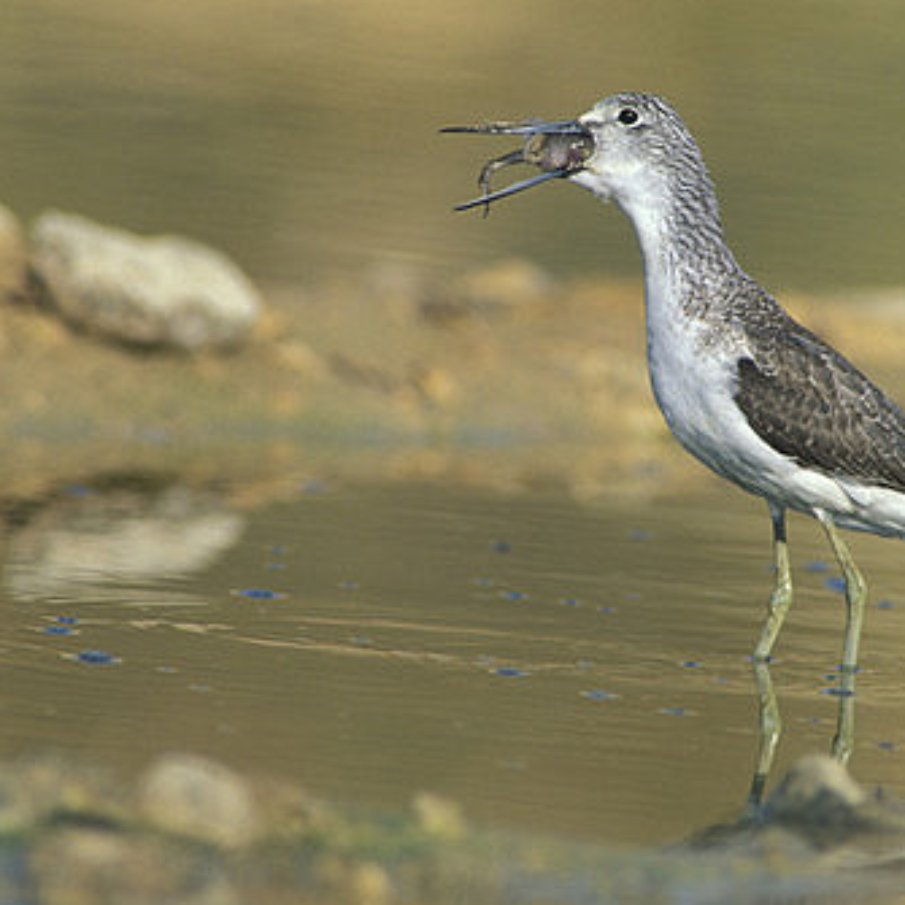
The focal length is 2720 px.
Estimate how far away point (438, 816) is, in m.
6.527
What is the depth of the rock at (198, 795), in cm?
617.2
